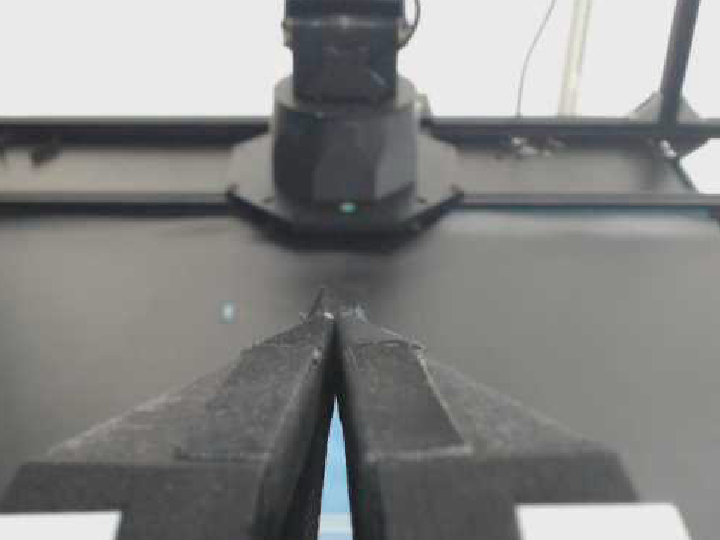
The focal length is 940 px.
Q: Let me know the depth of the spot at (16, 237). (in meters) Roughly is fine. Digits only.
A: 0.78
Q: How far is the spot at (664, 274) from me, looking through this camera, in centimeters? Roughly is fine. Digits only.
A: 74
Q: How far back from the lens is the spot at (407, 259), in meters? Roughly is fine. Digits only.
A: 0.76
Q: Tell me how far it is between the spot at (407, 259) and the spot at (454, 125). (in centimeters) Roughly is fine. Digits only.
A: 27
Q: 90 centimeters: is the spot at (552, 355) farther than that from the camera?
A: No.
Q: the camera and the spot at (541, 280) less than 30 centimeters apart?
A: No.
